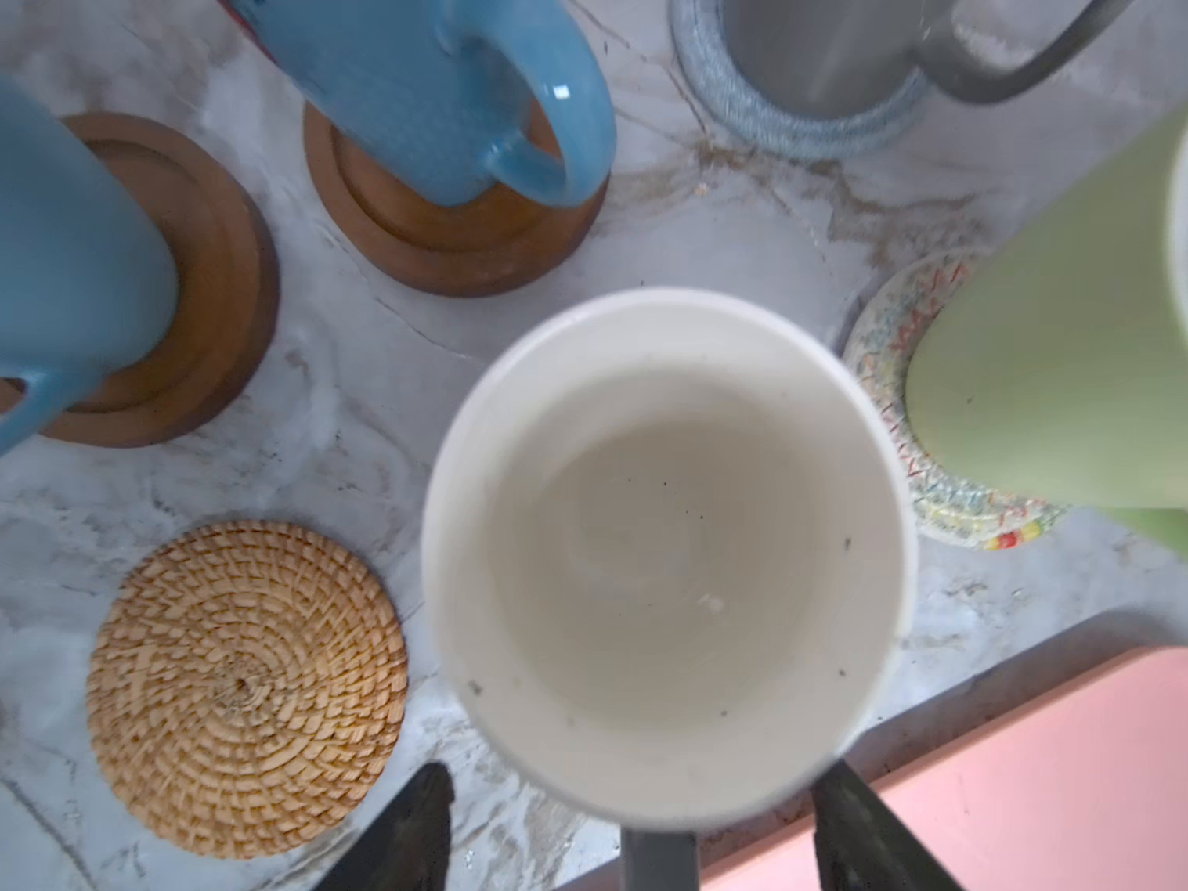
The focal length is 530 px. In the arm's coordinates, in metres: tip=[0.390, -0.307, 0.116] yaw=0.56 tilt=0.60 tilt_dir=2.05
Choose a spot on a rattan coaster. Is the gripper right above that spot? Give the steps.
Rattan coaster: at (245, 691)
Going straight down, the gripper lands at: (616, 681)
Error right in the picture ≈ -0.120 m
Error up in the picture ≈ -0.001 m
Picture right, in the arm's axes = (cos(yaw), sin(yaw)) = (cos(0.56), sin(0.56)) = (0.847, 0.531)
Picture up, in the arm's axes = (-sin(yaw), cos(yaw)) = (-0.531, 0.847)
Move = error right * picture right + error up * picture up = -0.120 * (0.847, 0.531) + (-0.001) * (-0.531, 0.847) = (-0.101, -0.065) m
New position = tip + move = (0.390, -0.307) + (-0.101, -0.065) = (0.289, -0.372) m
Length of the move = sqrt((-0.101)^2 + (-0.065)^2) = 0.120 m
Lined up (within 0.02 m)? 0.120 >= 0.02, so no
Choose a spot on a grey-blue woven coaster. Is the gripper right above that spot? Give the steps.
Grey-blue woven coaster: at (781, 130)
Going straight down, the gripper lands at: (616, 681)
Error right in the picture ≈ 0.058 m
Error up in the picture ≈ 0.179 m
Picture right, in the arm's axes = (cos(yaw), sin(yaw)) = (cos(0.56), sin(0.56)) = (0.847, 0.531)
Picture up, in the arm's axes = (-sin(yaw), cos(yaw)) = (-0.531, 0.847)
Move = error right * picture right + error up * picture up = 0.058 * (0.847, 0.531) + 0.179 * (-0.531, 0.847) = (-0.046, 0.182) m
New position = tip + move = (0.390, -0.307) + (-0.046, 0.182) = (0.344, -0.125) m
Length of the move = sqrt((-0.046)^2 + 0.182^2) = 0.188 m
Lined up (within 0.02 m)? 0.188 >= 0.02, so no
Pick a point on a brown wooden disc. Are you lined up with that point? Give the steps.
Brown wooden disc: at (456, 228)
Going straight down, the gripper lands at: (616, 681)
Error right in the picture ≈ -0.053 m
Error up in the picture ≈ 0.141 m
Picture right, in the arm's axes = (cos(yaw), sin(yaw)) = (cos(0.56), sin(0.56)) = (0.847, 0.531)
Picture up, in the arm's axes = (-sin(yaw), cos(yaw)) = (-0.531, 0.847)
Move = error right * picture right + error up * picture up = -0.053 * (0.847, 0.531) + 0.141 * (-0.531, 0.847) = (-0.120, 0.091) m
New position = tip + move = (0.390, -0.307) + (-0.120, 0.091) = (0.270, -0.216) m
Length of the move = sqrt((-0.120)^2 + 0.091^2) = 0.151 m
Lined up (within 0.02 m)? 0.151 >= 0.02, so no
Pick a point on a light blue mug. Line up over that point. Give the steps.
Light blue mug: at (408, 88)
Going straight down, the gripper lands at: (616, 681)
Error right in the picture ≈ -0.048 m
Error up in the picture ≈ 0.134 m
Picture right, in the arm's axes = (cos(yaw), sin(yaw)) = (cos(0.56), sin(0.56)) = (0.847, 0.531)
Picture up, in the arm's axes = (-sin(yaw), cos(yaw)) = (-0.531, 0.847)
Move = error right * picture right + error up * picture up = -0.048 * (0.847, 0.531) + 0.134 * (-0.531, 0.847) = (-0.112, 0.088) m
New position = tip + move = (0.390, -0.307) + (-0.112, 0.088) = (0.278, -0.219) m
Length of the move = sqrt((-0.112)^2 + 0.088^2) = 0.142 m
Lined up before moving (within 0.02 m)? 0.142 >= 0.02, so no
